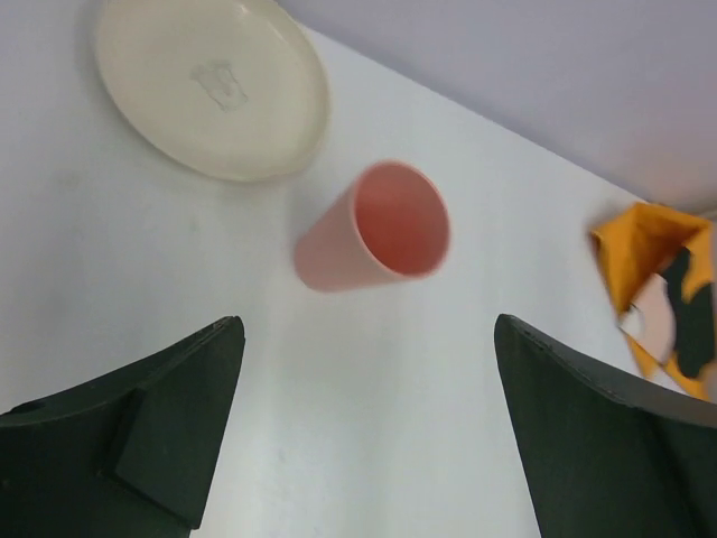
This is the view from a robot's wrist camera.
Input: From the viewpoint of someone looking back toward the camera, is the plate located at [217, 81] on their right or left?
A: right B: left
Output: A: right
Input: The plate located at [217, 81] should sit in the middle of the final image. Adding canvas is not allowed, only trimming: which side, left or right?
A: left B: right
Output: B: right
